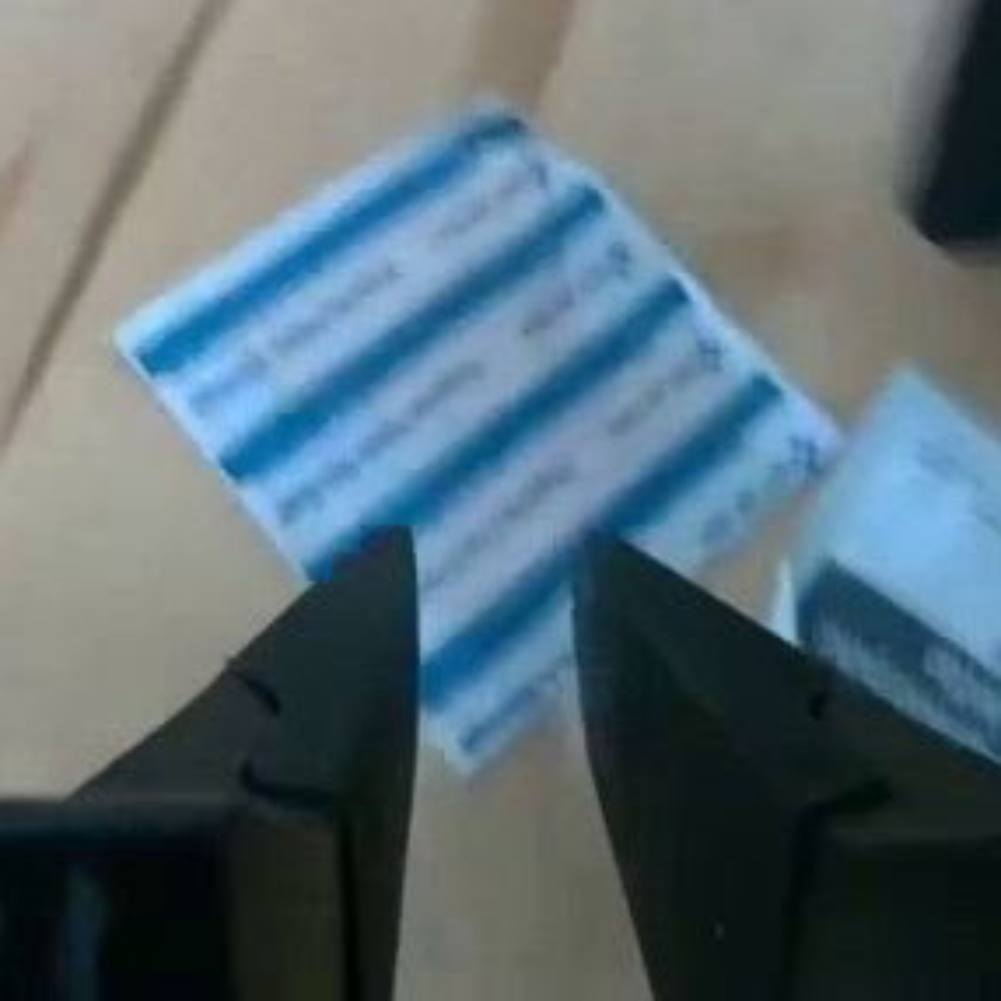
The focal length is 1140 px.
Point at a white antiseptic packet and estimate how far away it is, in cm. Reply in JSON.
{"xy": [967, 593], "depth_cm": 13.3}
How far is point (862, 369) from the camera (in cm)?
14.2
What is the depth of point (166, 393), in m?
0.134
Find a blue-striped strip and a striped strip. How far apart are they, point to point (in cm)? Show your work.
Blue-striped strip: pixel (183, 341), depth: about 13.6 cm
Striped strip: pixel (285, 435), depth: about 13.3 cm
Gap across the image: about 1.7 cm
Depth gap = 13.6 - 13.3 = 0.3 cm
Straight-line distance = sqrt(gap across the image^2 + depth gap^2) = sqrt(1.7^2 + 0.3^2) = 1.7 cm
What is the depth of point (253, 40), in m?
0.153
